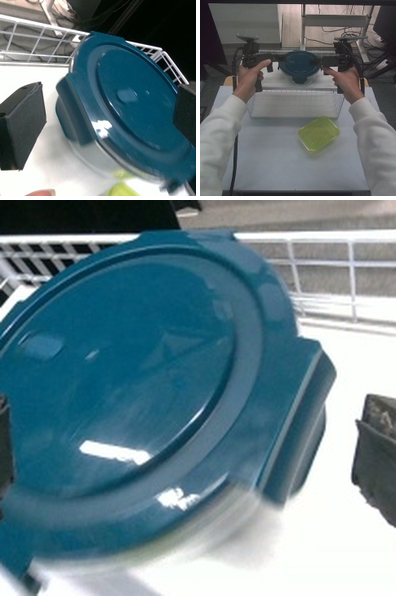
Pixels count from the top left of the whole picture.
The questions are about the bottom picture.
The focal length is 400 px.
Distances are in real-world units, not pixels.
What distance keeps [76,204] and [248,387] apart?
1.494 metres

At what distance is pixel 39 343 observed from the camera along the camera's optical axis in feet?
0.587

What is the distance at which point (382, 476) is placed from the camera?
3.61 inches

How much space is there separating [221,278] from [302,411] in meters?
0.064

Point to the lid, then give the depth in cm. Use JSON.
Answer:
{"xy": [126, 391], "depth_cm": 14.3}

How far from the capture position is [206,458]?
11.7cm

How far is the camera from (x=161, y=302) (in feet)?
0.533

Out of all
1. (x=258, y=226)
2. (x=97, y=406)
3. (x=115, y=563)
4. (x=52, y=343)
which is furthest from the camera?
(x=258, y=226)

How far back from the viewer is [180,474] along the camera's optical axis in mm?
117

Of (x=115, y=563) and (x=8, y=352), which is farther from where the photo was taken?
(x=8, y=352)

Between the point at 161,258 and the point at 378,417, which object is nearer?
the point at 378,417

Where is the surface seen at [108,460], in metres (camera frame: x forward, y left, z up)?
(0.129, 0.029, -0.020)

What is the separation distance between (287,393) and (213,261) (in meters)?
0.073

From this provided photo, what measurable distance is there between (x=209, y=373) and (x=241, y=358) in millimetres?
11

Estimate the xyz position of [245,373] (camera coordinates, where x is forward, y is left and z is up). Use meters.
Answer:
(0.129, -0.014, 0.008)

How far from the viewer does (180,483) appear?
0.379 ft

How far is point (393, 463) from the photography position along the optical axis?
0.288ft

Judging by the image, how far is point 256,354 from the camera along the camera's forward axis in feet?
0.431
